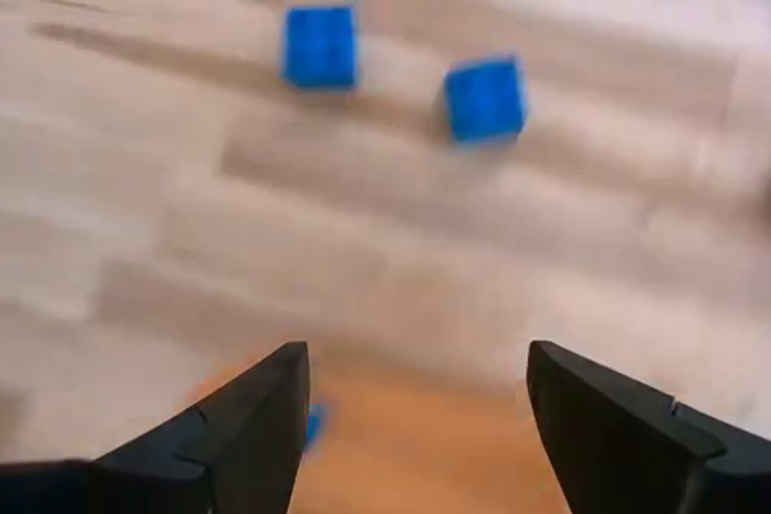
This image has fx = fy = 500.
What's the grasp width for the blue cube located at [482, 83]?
To fit around the blue cube located at [482, 83], the fingers should spread 1.4 inches.
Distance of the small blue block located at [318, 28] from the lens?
The small blue block located at [318, 28] has a depth from the camera of 9.1 inches.
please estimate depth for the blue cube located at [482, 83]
The depth at the blue cube located at [482, 83] is 9.0 inches.
